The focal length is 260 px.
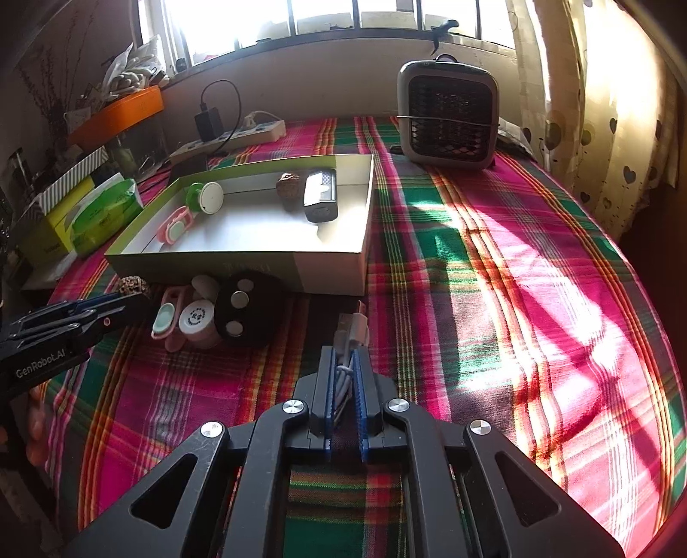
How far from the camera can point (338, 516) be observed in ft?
0.273

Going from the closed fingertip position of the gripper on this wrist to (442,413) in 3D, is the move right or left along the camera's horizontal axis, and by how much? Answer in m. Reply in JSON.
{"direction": "right", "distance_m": 0.047}

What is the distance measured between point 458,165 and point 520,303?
19.8 cm

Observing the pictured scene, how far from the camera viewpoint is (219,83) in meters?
0.439

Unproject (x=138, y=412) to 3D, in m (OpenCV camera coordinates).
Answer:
(-0.130, 0.079, 0.117)

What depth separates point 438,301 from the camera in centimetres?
15.6

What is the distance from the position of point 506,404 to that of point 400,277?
0.339 feet

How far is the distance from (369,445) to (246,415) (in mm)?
80

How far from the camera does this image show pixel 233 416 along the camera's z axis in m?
0.119

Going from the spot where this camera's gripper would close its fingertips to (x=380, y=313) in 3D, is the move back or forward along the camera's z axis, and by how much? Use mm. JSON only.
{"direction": "forward", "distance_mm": 25}

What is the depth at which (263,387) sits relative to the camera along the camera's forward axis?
130mm

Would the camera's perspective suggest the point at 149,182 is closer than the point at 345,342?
No

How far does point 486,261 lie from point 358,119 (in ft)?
1.486

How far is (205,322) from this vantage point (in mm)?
139

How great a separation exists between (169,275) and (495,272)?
0.245 metres

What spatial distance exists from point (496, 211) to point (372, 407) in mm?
227

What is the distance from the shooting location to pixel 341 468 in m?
0.099

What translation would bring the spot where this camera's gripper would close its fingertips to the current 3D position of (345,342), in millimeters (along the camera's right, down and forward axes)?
(1, -9, 4)

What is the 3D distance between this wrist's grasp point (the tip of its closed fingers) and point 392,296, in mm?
54

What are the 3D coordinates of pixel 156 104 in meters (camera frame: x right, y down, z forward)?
(-0.455, -0.451, 0.404)

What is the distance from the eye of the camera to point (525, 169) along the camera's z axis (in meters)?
0.291

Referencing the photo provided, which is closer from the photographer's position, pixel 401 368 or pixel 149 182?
pixel 401 368

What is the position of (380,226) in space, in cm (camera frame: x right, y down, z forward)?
(3.1, -5.0, 21.0)

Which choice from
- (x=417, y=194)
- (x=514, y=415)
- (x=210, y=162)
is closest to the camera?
(x=514, y=415)

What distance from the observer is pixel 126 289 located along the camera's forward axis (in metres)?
0.141

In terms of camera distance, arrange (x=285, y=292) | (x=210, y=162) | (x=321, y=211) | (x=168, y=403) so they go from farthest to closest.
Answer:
(x=210, y=162) > (x=321, y=211) > (x=285, y=292) > (x=168, y=403)

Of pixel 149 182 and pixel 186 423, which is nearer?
pixel 186 423
